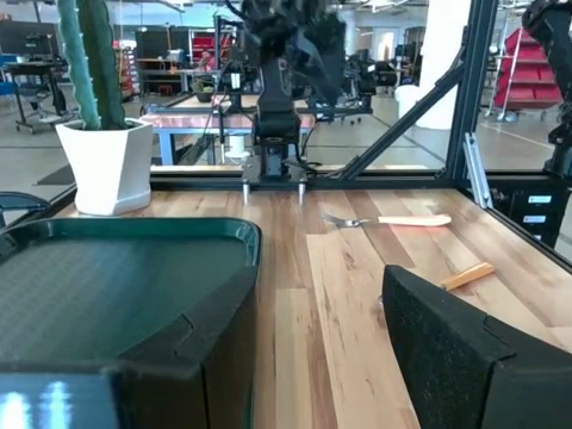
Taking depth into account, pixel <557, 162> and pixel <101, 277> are 82.0 centimeters apart.
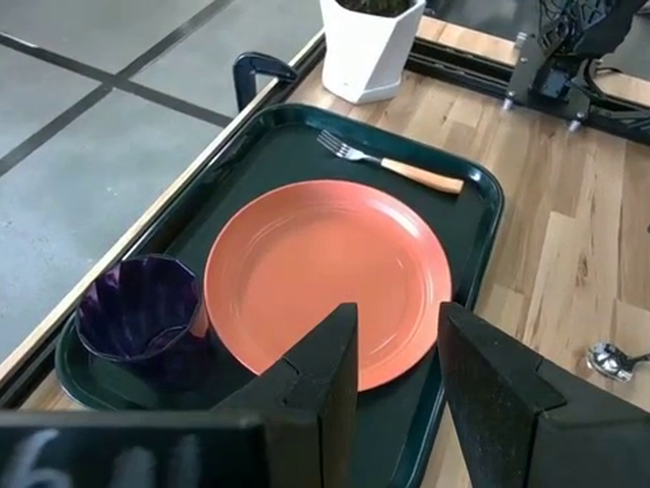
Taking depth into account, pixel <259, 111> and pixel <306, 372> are 60.0 centimeters apart.
